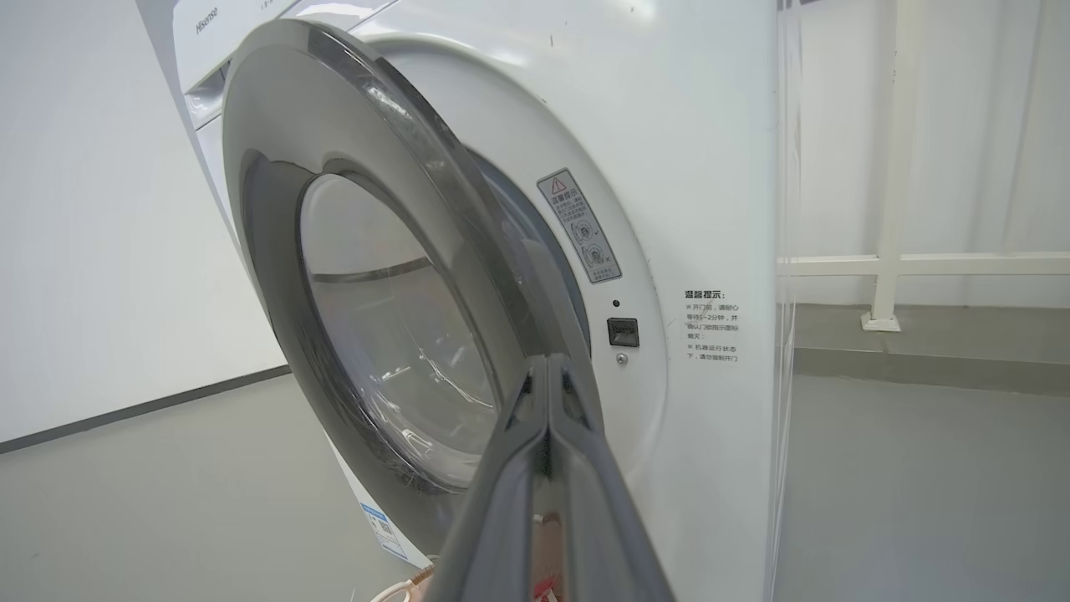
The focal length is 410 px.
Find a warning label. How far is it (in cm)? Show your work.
Position in the image: (558, 189)
Edges: (551, 174), (609, 279)
Apparent span = sqrt((609 - 551)^2 + (279 - 174)^2) = 120 px
Physical span: about 8.9 cm
Distance = focal length * physical span / apparent span = 410 * 8.9 / 120 = 30.4 cm
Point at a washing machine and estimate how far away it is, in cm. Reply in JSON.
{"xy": [491, 160], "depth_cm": 32.1}
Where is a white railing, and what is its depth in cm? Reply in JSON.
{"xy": [889, 264], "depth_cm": 99.1}
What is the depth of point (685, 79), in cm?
21.9
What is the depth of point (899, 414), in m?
0.85
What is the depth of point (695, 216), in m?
0.25
